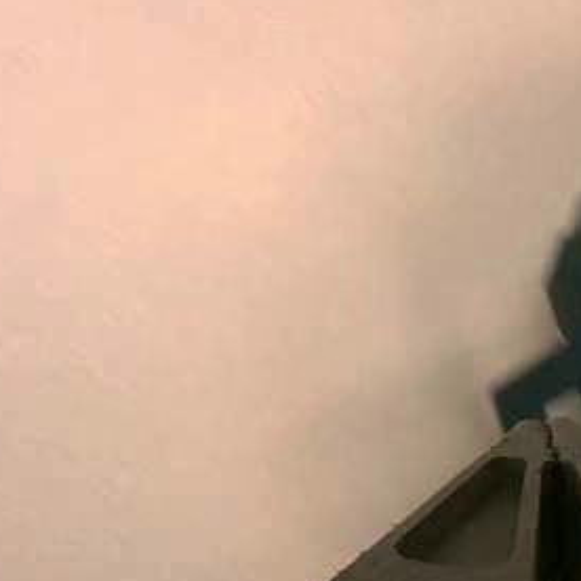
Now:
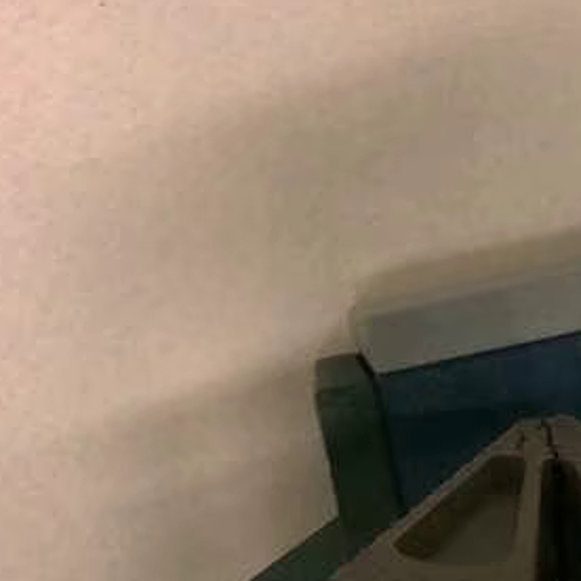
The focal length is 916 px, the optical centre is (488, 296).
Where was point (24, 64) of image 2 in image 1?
[361, 146]
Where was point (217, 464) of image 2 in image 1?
[493, 359]
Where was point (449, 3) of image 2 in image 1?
out of view
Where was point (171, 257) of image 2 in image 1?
[453, 242]
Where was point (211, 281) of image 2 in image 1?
[477, 252]
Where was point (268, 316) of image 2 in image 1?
[512, 269]
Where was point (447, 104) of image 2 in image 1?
out of view
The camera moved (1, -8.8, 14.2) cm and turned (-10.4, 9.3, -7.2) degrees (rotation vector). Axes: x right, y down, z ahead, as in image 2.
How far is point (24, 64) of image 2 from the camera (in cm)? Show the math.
Match in image 1: (361, 146)
Lens distortion: small
With the camera's turn undone = (361, 146) rotated by (10.4, -9.3, 7.2) degrees = (227, -67)
Shift in x = 227 − 24 = 203 px
Pixels from centre = 227 − 488 = -261 px
Depth = (focal length × move right − pixels from centre × move ahead) ÷ shift = (916 × 1 − (-261) × 14.2) ÷ 203 = (916 − (-3706.2)) ÷ 203 = 4622.2 ÷ 203 = 22.8 cm
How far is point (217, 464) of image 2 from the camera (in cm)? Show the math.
Match in image 1: (493, 359)
Lens distortion: small
With the camera's turn undone = (493, 359) rotated by (10.4, -9.3, 7.2) degrees = (345, 183)
Shift in y = 183 − 464 = -281 px
Pixels from centre = 183 − 296 = -113 px
Depth = (focal length × move down − pixels from centre × move ahead) ÷ shift = (916 × (-8.8) − (-113) × 14.2) ÷ (-281) = (-8060.8 − (-1604.6)) ÷ (-281) = -6456.2 ÷ (-281) = 23.0 cm
